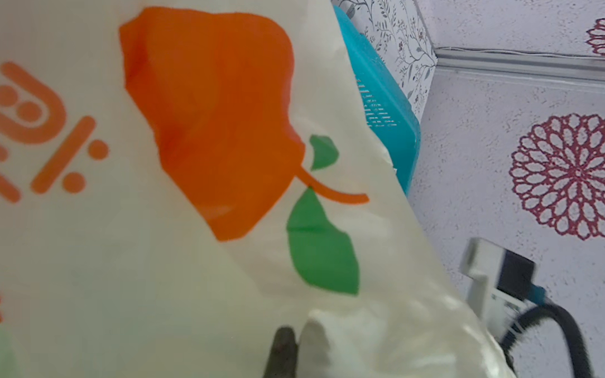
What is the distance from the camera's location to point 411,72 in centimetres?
60.4

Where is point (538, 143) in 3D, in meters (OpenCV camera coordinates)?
(0.445, -0.082, 0.686)

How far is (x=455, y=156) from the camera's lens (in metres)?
0.76

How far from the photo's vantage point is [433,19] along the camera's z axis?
0.61 m

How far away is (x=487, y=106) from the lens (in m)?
0.74

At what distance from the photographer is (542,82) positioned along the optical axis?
69.6 cm

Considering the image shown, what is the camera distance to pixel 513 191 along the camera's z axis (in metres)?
0.70

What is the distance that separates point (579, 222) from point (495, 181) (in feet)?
0.47

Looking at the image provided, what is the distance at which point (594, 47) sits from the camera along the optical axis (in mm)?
602

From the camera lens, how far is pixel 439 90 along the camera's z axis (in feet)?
2.60

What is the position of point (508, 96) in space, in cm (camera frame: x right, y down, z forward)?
(41.5, -17.7, 72.5)

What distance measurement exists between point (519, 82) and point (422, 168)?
250 mm

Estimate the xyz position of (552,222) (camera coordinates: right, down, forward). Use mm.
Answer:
(441, 52, 658)

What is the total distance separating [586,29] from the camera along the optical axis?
0.56 metres
